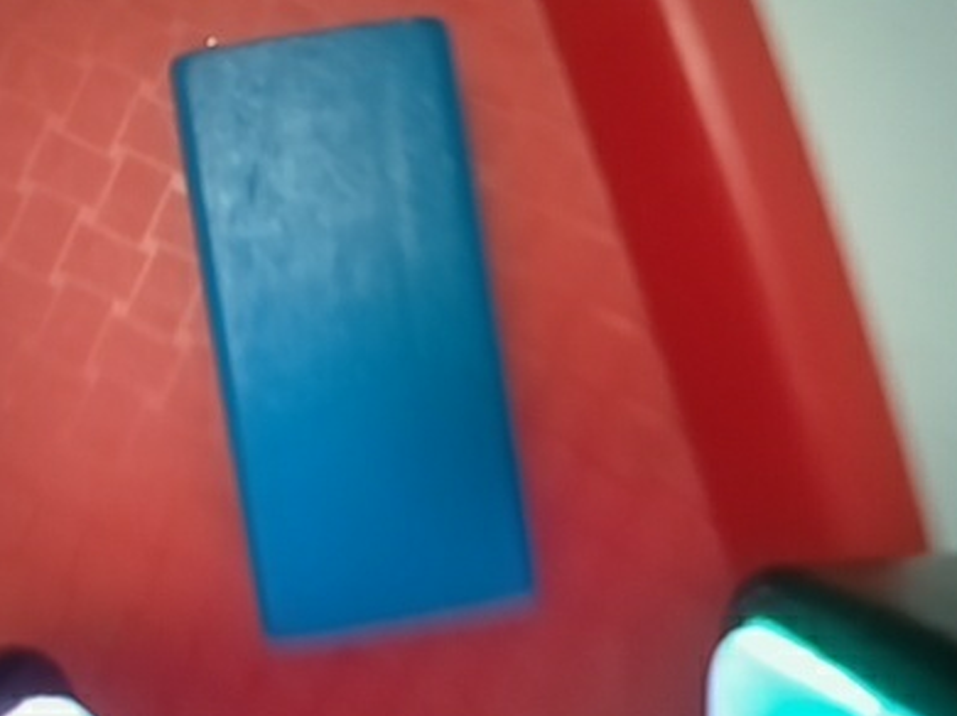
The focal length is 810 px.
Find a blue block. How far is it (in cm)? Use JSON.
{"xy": [332, 197], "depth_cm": 9.7}
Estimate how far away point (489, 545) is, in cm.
9.9
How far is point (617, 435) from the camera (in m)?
0.111
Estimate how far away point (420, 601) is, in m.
0.098
